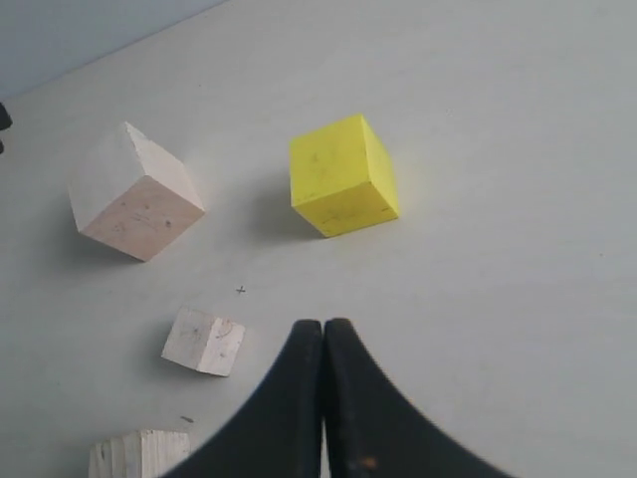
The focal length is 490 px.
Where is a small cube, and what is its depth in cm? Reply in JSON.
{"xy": [204, 343], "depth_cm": 35.7}
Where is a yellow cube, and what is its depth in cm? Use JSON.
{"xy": [341, 173], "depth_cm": 33.7}
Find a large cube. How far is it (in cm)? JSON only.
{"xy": [133, 196], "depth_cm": 41.4}
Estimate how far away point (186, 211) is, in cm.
45.7
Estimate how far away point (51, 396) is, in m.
0.467
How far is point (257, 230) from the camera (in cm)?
43.2
